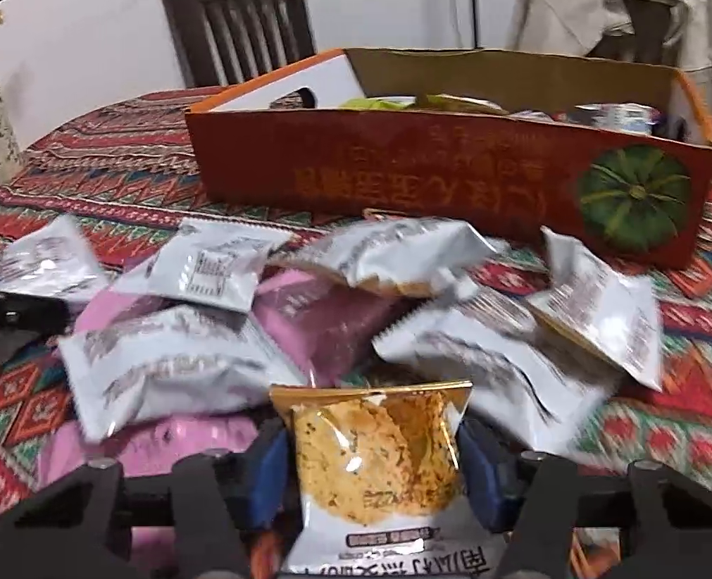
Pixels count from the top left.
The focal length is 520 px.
### Report the depth value at the spot at pixel (x=84, y=65).
A: 29.4 inches B: 52.1 inches C: 92.4 inches
A

### What's the spatial distance between the spot at pixel (x=45, y=318) and the spot at pixel (x=199, y=112)?
A: 6.9 inches B: 12.4 inches
A

### quick q: the spot at pixel (x=45, y=318) farther from cam than the spot at pixel (x=199, y=112)?
A: Yes B: No
B

### which is deeper the spot at pixel (x=455, y=239) or the spot at pixel (x=682, y=260)
A: the spot at pixel (x=455, y=239) B: the spot at pixel (x=682, y=260)
B

### Which of these is closer to the viewer: the spot at pixel (x=672, y=190) or the spot at pixel (x=313, y=411)?
A: the spot at pixel (x=313, y=411) B: the spot at pixel (x=672, y=190)
A

### What's the as-the-crow-flies distance from the spot at pixel (x=672, y=190) to the spot at pixel (x=84, y=65)?
A: 69.5 inches B: 139.3 inches C: 34.6 inches D: 279.4 inches
C

### The spot at pixel (x=455, y=239) from the spot at pixel (x=313, y=411), distance?
A: 7.2 inches B: 3.7 inches
B

